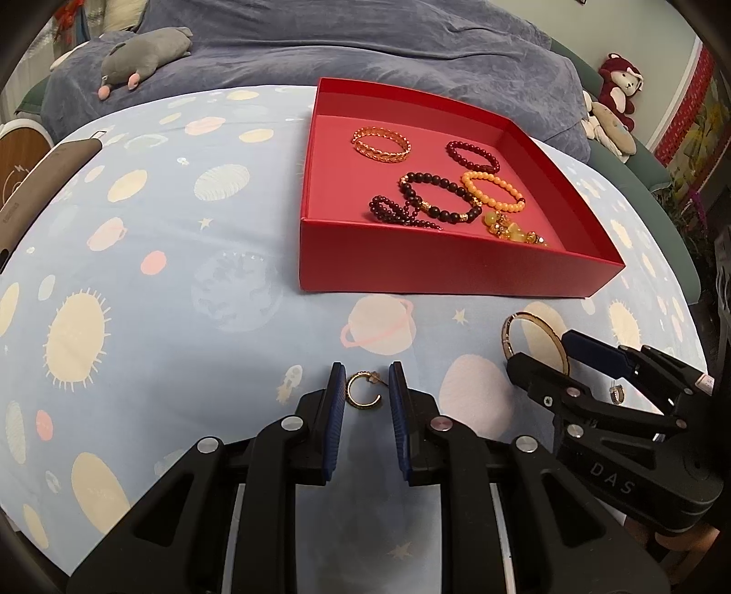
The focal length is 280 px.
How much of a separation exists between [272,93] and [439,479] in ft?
1.436

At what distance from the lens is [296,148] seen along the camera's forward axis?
0.730 ft

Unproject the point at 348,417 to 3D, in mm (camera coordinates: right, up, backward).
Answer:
(-8, -54, -119)

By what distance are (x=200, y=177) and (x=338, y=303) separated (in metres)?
0.161

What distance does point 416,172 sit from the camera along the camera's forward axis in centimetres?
23.0

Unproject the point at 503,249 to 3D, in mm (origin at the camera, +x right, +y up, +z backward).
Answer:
(68, 24, -127)

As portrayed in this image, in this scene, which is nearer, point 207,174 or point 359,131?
point 207,174

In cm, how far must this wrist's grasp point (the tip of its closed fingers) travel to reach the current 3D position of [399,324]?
3.2

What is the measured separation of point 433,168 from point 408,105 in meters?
0.100

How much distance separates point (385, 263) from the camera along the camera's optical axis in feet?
0.428

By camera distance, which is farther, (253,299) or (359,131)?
(359,131)

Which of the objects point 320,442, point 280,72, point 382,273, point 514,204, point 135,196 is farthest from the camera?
point 280,72

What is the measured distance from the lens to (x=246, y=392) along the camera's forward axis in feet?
0.380

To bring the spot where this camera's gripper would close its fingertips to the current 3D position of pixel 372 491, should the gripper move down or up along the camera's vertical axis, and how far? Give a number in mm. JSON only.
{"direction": "down", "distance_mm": 50}

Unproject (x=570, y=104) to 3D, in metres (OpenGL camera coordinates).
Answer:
(0.955, 0.901, -0.814)

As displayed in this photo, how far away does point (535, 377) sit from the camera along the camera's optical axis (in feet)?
0.390

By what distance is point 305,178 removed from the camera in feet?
0.395

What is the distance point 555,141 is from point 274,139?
1124 millimetres

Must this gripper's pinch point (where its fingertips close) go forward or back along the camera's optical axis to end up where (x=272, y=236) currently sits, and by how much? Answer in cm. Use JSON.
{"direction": "forward", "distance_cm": 3.4}

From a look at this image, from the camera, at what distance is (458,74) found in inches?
32.06

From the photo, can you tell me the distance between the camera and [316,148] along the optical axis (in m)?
0.223

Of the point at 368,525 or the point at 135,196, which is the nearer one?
the point at 368,525

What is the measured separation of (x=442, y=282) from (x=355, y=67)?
82.2 cm

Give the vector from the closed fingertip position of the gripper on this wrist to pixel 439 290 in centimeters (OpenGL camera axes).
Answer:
(4.2, 3.9, -2.6)

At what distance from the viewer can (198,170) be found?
0.188 metres

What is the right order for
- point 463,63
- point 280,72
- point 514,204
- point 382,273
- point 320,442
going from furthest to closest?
point 463,63 → point 280,72 → point 514,204 → point 382,273 → point 320,442

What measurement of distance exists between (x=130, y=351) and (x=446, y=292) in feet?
0.597
